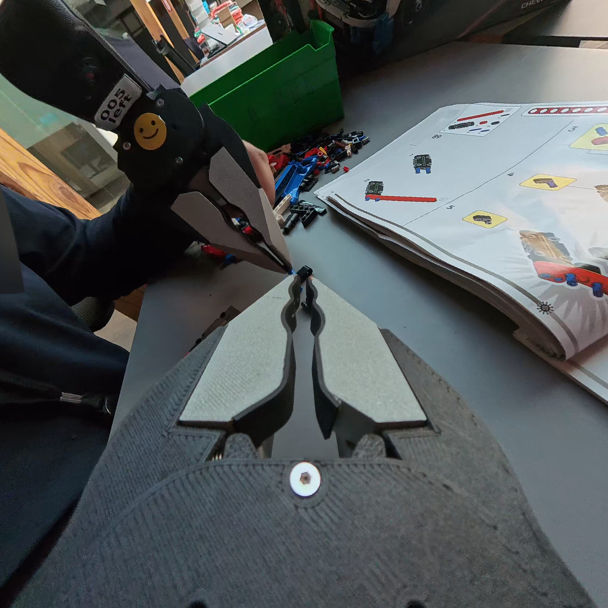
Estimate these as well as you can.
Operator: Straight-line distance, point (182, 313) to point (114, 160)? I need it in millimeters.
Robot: 4971 mm
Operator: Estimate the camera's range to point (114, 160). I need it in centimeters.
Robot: 383.9 cm
